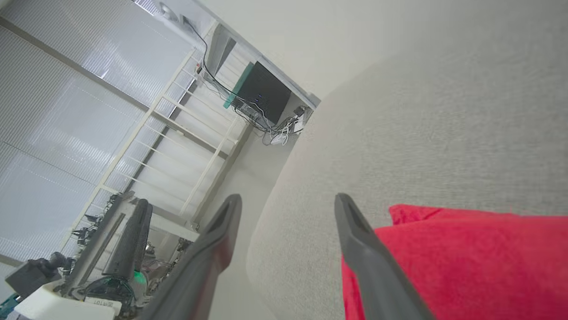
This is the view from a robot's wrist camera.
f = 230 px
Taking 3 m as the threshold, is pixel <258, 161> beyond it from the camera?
nope
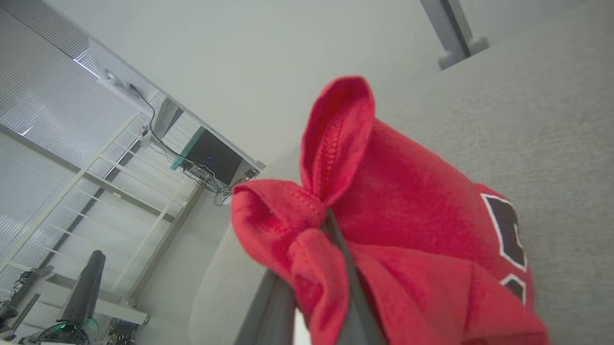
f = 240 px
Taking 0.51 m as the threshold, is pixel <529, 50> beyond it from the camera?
nope
